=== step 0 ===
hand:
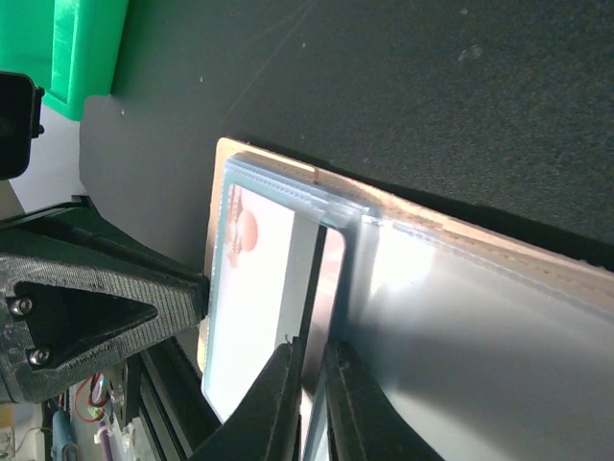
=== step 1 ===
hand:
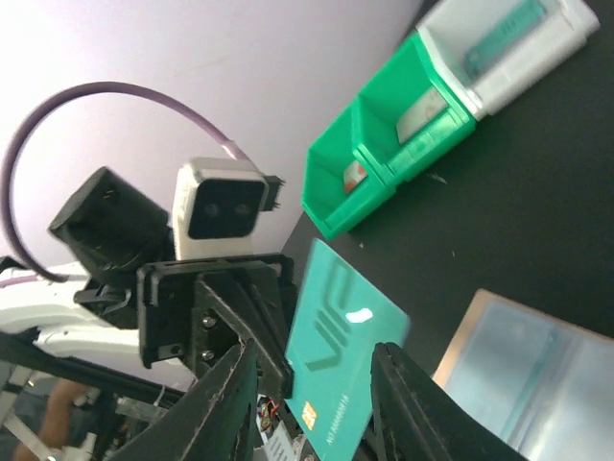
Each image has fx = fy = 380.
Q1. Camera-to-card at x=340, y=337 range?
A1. 5.6 inches or so.

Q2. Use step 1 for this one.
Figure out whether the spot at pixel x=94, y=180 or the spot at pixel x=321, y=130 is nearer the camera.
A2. I'd say the spot at pixel x=94, y=180.

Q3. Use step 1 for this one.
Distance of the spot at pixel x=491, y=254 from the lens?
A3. Roughly 12.8 inches from the viewpoint.

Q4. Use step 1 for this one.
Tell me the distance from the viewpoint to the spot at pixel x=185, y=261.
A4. Roughly 9.0 inches from the viewpoint.

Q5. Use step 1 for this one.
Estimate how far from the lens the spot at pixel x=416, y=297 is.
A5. Depth: 14.8 inches.

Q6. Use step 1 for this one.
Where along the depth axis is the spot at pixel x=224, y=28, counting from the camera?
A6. Around 26.9 inches.

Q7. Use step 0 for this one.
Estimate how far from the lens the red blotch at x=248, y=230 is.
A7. Around 4.5 inches.

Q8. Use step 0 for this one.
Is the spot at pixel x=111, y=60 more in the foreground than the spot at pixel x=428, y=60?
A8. no

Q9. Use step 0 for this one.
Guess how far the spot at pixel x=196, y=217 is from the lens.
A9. The depth is 7.1 inches.

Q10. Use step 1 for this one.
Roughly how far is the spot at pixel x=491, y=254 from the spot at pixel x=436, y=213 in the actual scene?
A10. Estimated: 3.8 inches.

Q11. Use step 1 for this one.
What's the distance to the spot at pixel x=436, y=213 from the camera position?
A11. It's roughly 16.2 inches from the lens.

